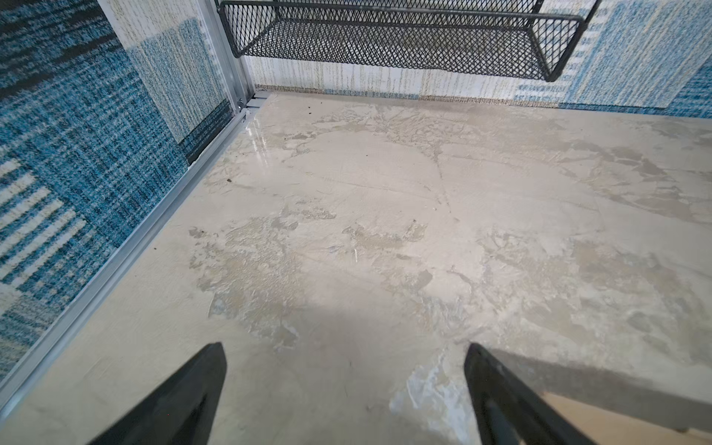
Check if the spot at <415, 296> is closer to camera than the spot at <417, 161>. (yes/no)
Yes
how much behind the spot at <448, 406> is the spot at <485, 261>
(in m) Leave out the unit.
0.056
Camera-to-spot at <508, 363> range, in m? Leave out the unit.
0.155
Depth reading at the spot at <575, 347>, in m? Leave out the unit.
0.159
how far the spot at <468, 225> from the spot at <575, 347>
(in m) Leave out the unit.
0.101
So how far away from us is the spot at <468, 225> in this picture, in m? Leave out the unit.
0.222
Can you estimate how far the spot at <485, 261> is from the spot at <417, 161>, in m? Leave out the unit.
0.125
